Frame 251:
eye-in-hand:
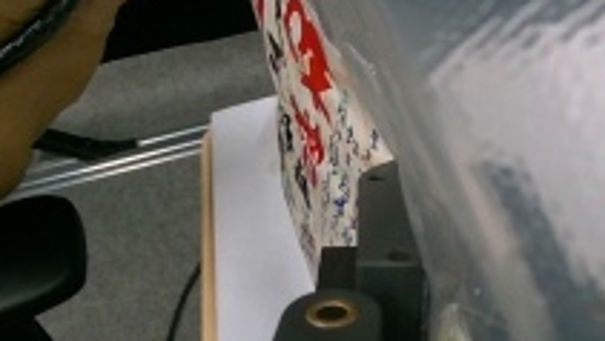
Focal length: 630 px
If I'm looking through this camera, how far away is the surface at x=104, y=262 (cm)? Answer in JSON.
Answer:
{"answer_cm": 130}
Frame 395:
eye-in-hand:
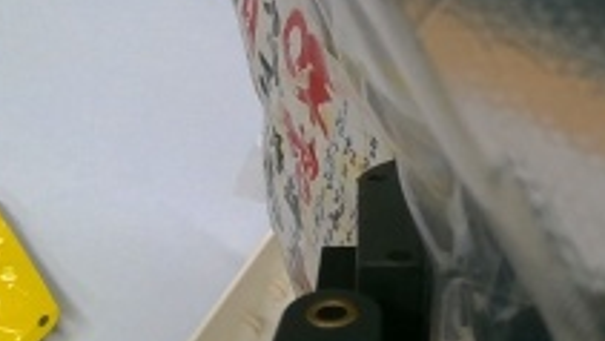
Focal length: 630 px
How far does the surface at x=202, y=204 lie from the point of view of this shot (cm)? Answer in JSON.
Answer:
{"answer_cm": 40}
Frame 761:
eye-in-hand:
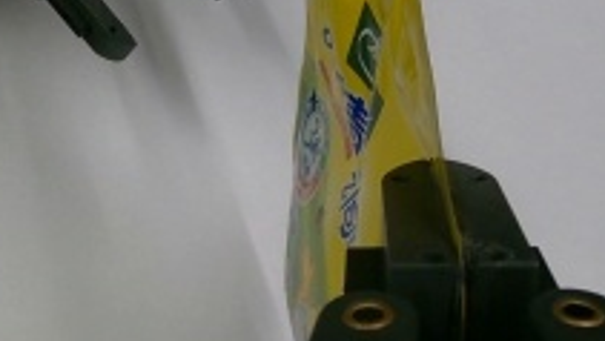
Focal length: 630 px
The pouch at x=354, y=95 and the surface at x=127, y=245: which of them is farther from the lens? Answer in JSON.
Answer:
{"answer": "surface at x=127, y=245"}
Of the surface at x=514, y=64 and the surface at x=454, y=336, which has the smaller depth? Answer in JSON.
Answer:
{"answer": "surface at x=454, y=336"}
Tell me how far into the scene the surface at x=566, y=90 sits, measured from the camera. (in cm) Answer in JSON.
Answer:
{"answer_cm": 41}
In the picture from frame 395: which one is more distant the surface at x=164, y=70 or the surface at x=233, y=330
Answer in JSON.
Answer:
{"answer": "surface at x=164, y=70"}
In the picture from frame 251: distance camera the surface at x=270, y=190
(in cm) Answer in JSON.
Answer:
{"answer_cm": 40}
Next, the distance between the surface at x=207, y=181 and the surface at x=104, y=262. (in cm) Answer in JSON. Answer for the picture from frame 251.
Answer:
{"answer_cm": 94}
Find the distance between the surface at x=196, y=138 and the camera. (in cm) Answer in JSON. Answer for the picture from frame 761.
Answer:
{"answer_cm": 38}
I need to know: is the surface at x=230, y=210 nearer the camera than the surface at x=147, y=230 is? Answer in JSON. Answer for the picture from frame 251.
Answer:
{"answer": true}
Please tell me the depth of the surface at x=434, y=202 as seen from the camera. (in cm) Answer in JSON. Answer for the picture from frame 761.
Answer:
{"answer_cm": 9}
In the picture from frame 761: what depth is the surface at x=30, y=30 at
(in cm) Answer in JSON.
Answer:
{"answer_cm": 41}
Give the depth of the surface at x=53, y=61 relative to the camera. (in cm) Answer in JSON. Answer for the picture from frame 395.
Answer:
{"answer_cm": 46}
